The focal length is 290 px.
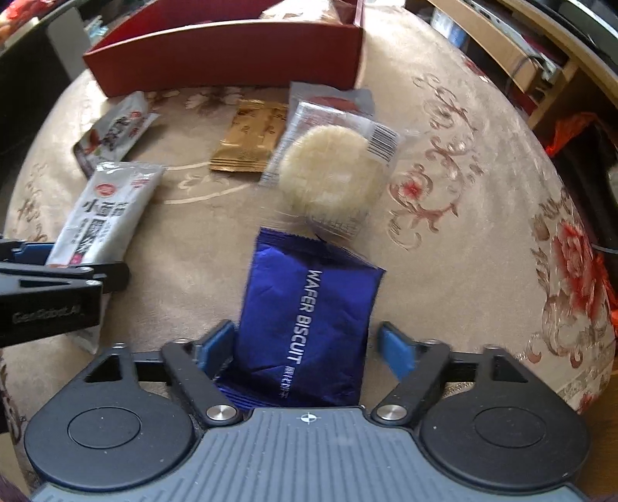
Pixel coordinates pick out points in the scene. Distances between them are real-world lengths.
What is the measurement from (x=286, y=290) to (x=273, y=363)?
0.108 feet

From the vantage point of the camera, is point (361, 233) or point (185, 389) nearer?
point (185, 389)

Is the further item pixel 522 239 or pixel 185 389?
pixel 522 239

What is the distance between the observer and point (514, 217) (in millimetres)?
178

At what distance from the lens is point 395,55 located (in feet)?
0.797

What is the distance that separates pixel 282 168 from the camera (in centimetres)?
14.6

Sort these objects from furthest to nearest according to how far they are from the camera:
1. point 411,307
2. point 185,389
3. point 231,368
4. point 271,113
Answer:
point 271,113 > point 411,307 > point 231,368 > point 185,389

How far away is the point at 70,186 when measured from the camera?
0.182 metres

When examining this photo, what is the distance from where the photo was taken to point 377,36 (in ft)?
0.852

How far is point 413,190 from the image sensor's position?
0.182m

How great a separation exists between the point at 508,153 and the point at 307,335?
23.2cm

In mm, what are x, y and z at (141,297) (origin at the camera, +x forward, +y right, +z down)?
(154, -102, 22)

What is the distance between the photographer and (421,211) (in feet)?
0.580

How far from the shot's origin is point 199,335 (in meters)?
0.149

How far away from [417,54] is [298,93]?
173 mm

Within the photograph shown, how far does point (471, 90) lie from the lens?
0.751ft

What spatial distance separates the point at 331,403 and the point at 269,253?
0.074m

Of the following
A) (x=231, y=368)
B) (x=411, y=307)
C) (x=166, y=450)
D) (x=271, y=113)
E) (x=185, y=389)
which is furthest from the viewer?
(x=271, y=113)

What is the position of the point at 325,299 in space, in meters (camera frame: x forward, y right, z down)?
(0.128, 0.007, 0.017)

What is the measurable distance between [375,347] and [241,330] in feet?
0.233

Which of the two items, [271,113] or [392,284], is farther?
[271,113]

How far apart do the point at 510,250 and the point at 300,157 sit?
0.156m

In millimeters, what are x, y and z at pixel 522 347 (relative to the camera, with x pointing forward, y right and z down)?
(147, 140, 57)
